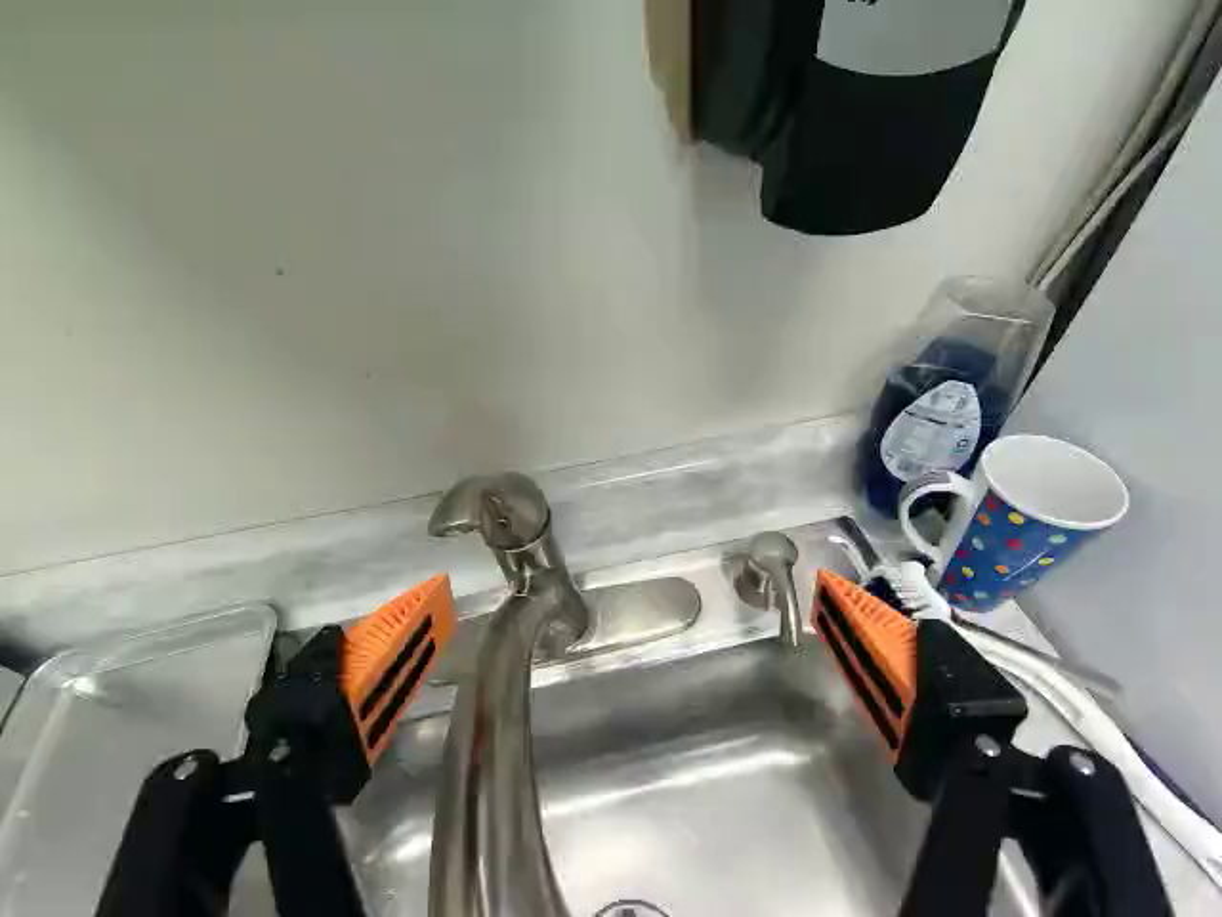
**The length of the bottle is what, in cm? Roughly is fine. Spell it out.**
Twenty-one centimetres

**Farther one, the metal faucet or the shallow metal tray?**
The shallow metal tray

**Find the distance between the bottle and the camera. Give it in cm. Roughly is fine. Spell it out.**
Thirty-six centimetres

**Need the closer of the blue mug and the steel sink to the camera.**
The blue mug

